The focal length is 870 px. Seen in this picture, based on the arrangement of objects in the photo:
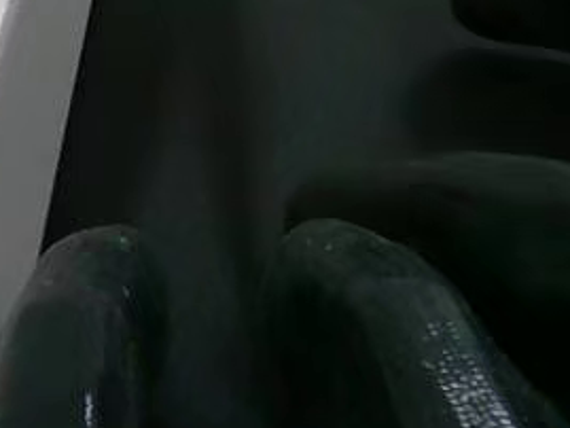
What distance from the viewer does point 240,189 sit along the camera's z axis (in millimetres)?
149

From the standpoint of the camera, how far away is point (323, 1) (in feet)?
0.622

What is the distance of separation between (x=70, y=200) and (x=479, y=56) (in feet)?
0.285

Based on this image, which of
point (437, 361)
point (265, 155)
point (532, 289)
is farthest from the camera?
point (265, 155)

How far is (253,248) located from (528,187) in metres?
0.044

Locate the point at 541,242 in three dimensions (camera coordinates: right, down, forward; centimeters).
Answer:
(2.9, 0.3, 10.4)

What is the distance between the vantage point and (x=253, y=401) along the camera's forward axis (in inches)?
4.31

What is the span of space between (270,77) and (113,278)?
0.097 meters

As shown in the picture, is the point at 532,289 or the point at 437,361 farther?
the point at 532,289

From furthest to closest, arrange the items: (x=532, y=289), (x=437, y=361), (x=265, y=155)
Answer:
(x=265, y=155) > (x=532, y=289) > (x=437, y=361)

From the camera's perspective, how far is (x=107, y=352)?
0.067 m

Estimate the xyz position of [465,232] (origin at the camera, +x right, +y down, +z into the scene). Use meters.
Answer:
(0.021, 0.002, 0.108)

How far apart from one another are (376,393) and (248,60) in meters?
0.116

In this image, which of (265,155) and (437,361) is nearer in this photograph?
(437,361)

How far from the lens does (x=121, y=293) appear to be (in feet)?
0.255

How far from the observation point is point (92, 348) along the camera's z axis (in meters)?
0.067

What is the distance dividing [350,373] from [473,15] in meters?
0.115

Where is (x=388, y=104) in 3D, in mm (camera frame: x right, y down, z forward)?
(19, -21, 167)

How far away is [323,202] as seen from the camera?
0.126m

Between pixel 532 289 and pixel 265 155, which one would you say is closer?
pixel 532 289

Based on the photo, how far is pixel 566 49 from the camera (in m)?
0.171

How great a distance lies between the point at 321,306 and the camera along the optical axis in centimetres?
8.1

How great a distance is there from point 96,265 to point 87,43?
0.393 ft
